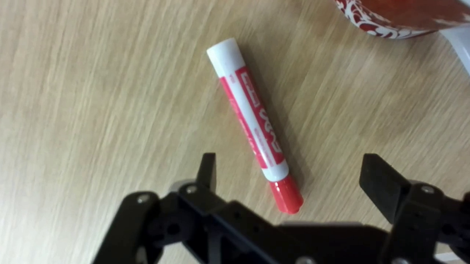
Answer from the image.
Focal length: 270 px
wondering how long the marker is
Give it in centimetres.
It's 11.9 centimeters long.
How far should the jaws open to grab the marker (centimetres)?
About 1.7 centimeters, judging by the image.
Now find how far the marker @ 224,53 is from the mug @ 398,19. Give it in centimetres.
Approximately 8.7 centimeters.
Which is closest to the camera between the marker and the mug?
Pretty sure it's the mug.
